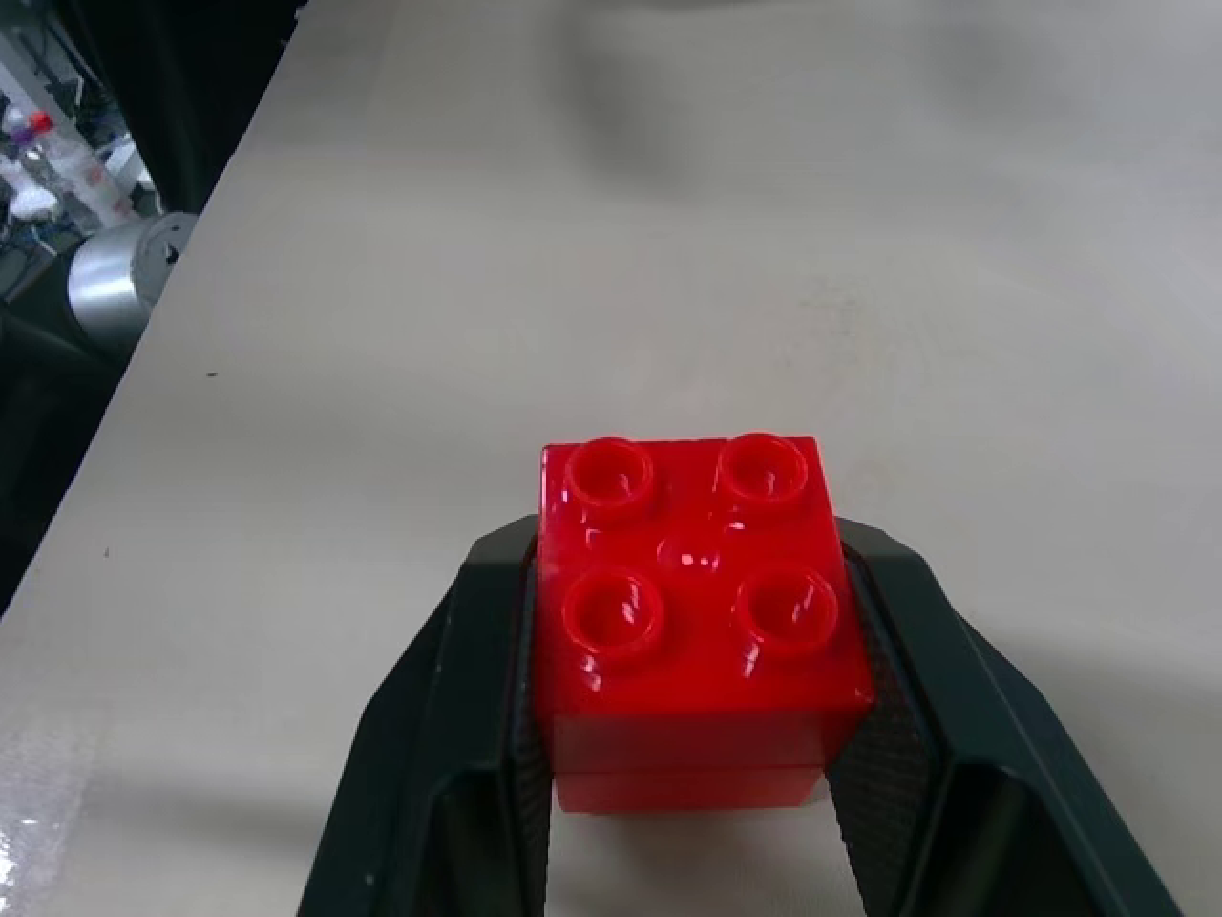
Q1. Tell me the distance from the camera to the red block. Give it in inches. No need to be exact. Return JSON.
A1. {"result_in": 3}

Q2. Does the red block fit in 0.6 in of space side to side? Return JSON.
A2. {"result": false}

